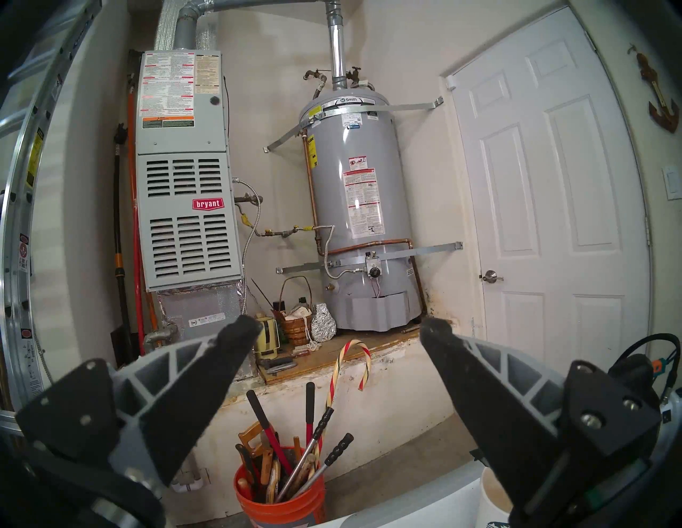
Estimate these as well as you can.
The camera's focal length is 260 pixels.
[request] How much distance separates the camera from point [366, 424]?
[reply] Looks like 4.0 feet.
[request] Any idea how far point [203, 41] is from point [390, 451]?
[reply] About 7.8 feet.
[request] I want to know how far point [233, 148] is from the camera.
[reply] Somewhere near 5.7 feet.
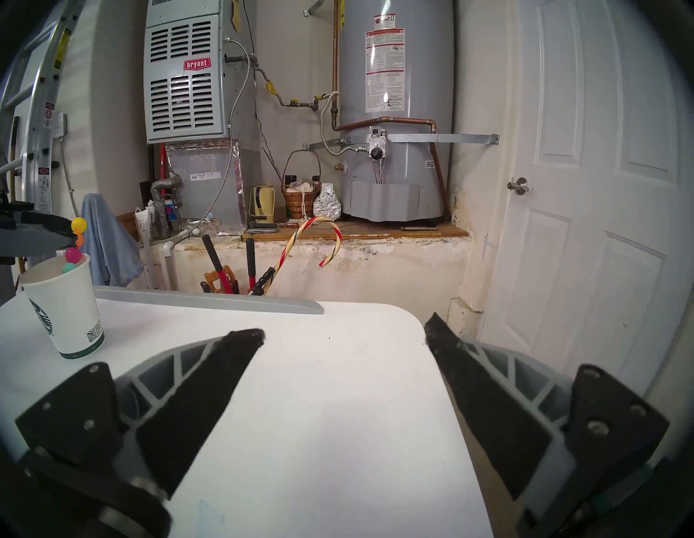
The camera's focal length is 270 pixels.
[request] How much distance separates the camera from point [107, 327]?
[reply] Looks like 0.9 feet.
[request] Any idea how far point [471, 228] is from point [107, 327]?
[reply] About 4.7 feet.
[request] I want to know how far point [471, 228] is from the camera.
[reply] Somewhere near 4.3 feet.
